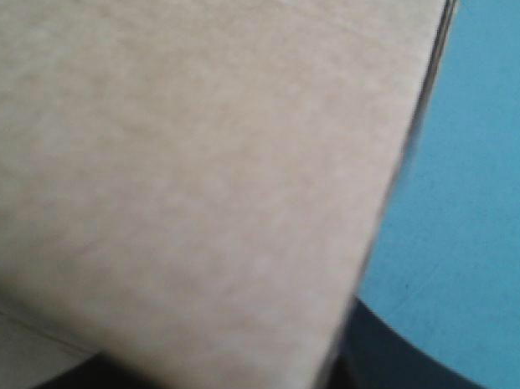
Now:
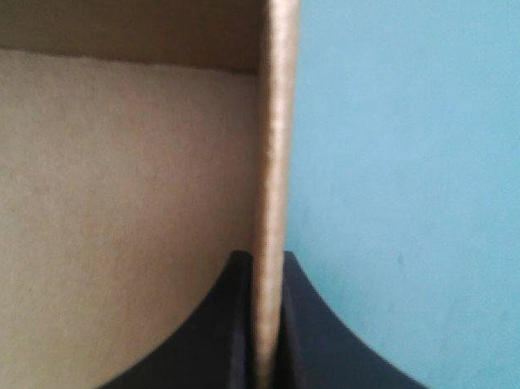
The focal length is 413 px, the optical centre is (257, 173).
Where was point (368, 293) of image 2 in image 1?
out of view
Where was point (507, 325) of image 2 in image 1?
out of view
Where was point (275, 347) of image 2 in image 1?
on the gripper
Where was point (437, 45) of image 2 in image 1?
out of view
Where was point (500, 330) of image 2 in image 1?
out of view
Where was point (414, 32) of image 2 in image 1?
out of view
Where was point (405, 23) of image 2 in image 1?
out of view
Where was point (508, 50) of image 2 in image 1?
out of view
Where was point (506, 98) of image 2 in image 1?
out of view
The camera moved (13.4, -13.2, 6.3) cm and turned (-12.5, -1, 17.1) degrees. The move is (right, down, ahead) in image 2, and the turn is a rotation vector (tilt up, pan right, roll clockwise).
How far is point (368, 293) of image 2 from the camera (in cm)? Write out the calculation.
Same point in image 1: out of view, so can't triangulate
Depth ≈ 18.7 cm
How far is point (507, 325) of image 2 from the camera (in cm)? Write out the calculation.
Same point in image 1: out of view, so can't triangulate
Depth ≈ 18.6 cm
